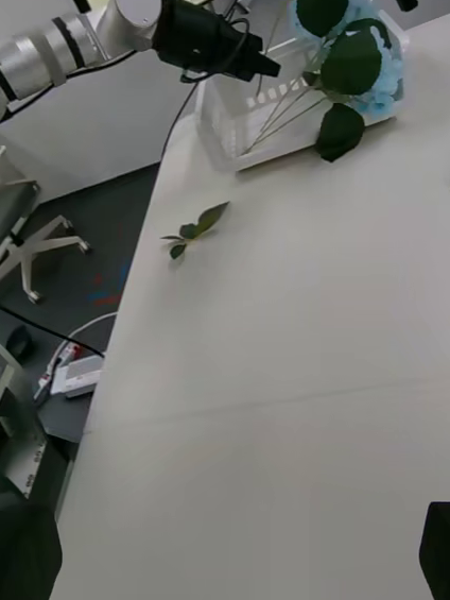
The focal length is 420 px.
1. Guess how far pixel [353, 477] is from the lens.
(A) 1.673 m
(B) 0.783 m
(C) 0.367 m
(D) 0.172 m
C
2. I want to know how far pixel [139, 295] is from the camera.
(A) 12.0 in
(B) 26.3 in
B
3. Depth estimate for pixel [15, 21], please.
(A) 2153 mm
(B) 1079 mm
A
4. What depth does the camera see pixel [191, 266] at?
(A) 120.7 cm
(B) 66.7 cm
B
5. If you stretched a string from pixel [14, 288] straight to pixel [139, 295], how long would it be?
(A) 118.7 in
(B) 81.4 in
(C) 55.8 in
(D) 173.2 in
B
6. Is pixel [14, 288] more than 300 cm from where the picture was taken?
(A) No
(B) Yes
A
